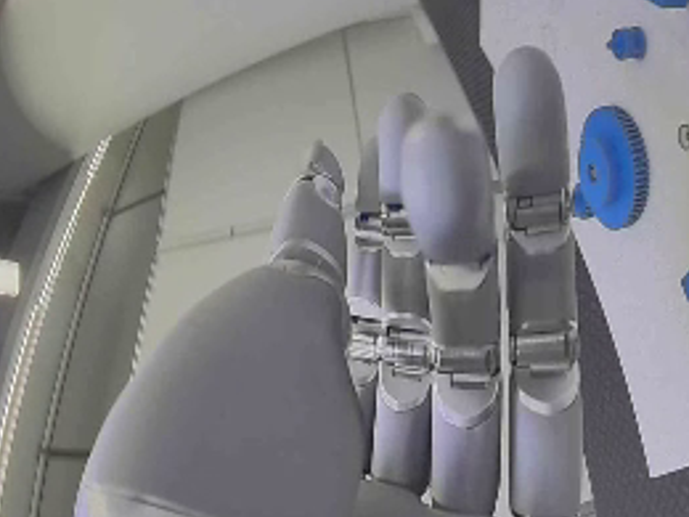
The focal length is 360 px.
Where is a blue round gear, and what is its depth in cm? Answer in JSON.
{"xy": [610, 152], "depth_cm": 15.3}
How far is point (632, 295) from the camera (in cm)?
16.9
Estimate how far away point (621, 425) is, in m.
0.19
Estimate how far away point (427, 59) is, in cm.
124.3
